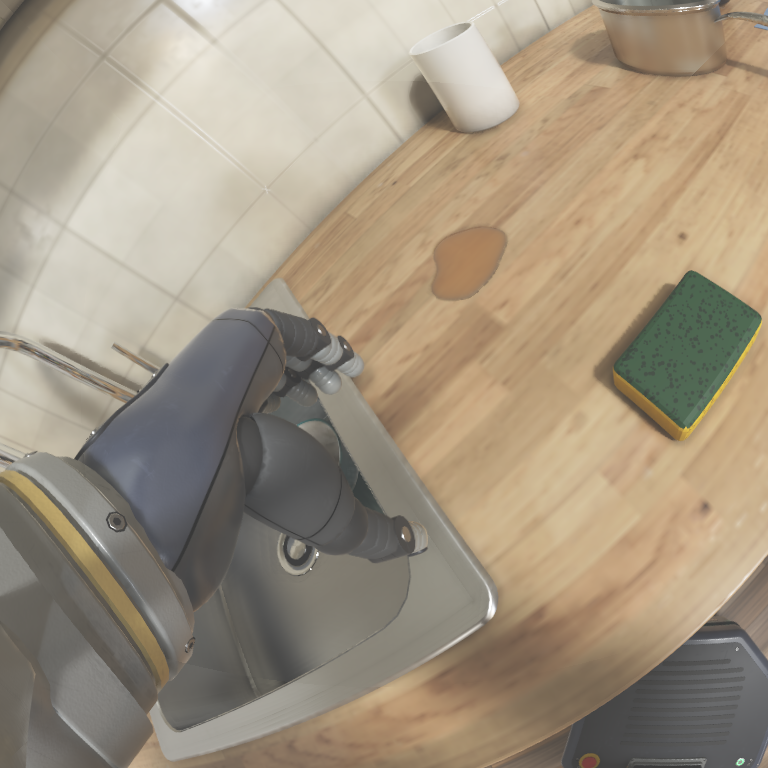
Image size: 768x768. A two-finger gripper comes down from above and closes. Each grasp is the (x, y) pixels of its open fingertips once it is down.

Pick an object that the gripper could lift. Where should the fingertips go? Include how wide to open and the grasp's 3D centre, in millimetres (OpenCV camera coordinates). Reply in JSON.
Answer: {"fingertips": [[640, 323], [737, 399]], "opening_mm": 84, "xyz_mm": [190, -16, 188]}

